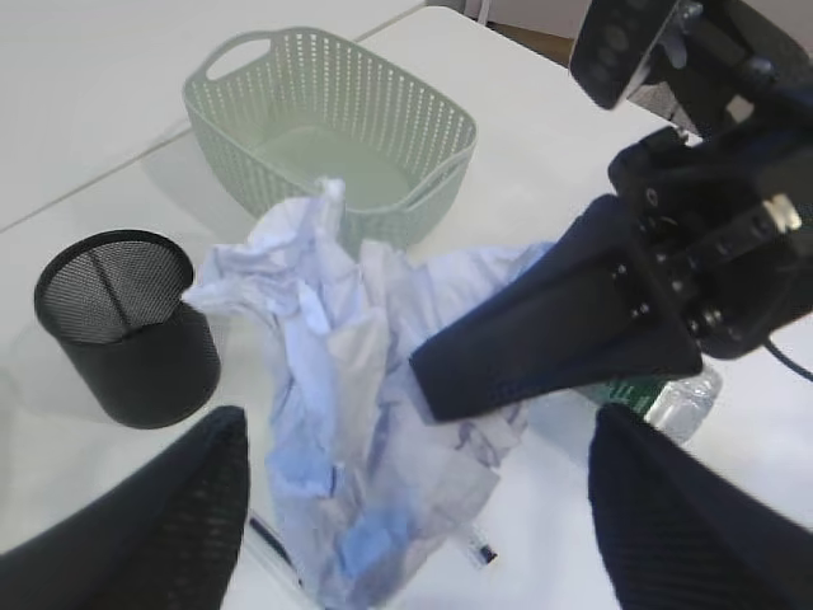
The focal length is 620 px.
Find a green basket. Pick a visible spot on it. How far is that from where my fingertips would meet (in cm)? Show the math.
Where the fingertips would meet: at (418, 448), depth ≈ 12.0 cm
Green basket: at (330, 140), depth ≈ 58.7 cm
Ahead = object depth − fingertip depth = 58.7 − 12.0 = 46.7 cm
Right of the fingertips ≈ -7.3 cm
Down from the fingertips ≈ -16.7 cm
Distance = √(ahead² + right² + down²) = √(46.7² + (-7.3)² + (-16.7)²) = 50.1 cm
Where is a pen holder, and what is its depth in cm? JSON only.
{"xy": [121, 324], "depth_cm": 42.4}
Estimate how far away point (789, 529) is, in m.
0.077
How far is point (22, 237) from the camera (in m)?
0.488
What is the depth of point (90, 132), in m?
0.566
